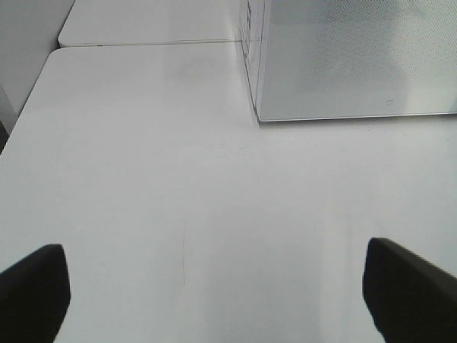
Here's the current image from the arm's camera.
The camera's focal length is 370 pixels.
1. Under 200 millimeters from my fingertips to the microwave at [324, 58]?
no
